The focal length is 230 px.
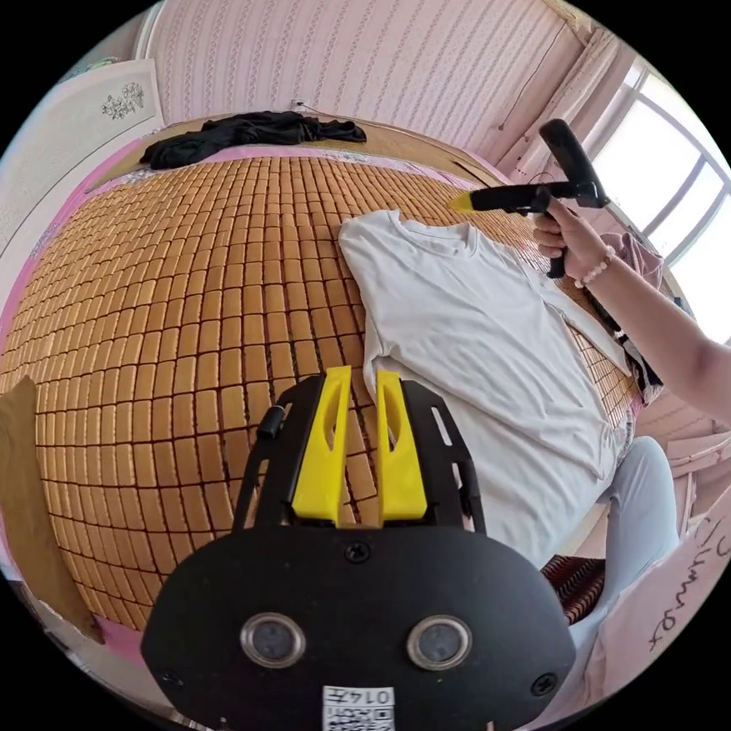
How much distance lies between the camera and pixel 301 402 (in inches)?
3.80

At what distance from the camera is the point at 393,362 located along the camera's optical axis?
0.266 metres

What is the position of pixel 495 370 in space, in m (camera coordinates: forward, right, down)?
(0.307, 0.187, 0.007)

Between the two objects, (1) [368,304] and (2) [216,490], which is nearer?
(2) [216,490]

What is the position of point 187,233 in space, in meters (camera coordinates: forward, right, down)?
(0.281, -0.291, -0.216)

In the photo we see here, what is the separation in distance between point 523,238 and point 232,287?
0.869m

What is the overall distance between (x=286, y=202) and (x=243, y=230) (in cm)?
11.8

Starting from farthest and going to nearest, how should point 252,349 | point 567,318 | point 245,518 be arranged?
point 567,318 → point 252,349 → point 245,518

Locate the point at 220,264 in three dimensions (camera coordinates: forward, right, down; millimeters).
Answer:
(268, -199, -138)

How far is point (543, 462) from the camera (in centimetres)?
26.5

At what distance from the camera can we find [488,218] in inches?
23.78

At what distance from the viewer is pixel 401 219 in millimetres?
433

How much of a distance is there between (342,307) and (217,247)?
21.7cm

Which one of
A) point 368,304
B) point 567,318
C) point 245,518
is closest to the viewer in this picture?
point 245,518

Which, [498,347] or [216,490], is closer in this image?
[216,490]

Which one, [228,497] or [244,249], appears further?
[244,249]

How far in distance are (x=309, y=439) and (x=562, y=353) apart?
527 mm

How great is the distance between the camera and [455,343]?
30.6 cm

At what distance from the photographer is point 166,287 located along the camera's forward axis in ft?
0.770

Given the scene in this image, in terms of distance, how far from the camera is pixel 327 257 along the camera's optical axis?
32.0 centimetres

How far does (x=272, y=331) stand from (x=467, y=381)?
243mm

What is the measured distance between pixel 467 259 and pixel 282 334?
0.390 meters

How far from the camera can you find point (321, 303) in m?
0.282
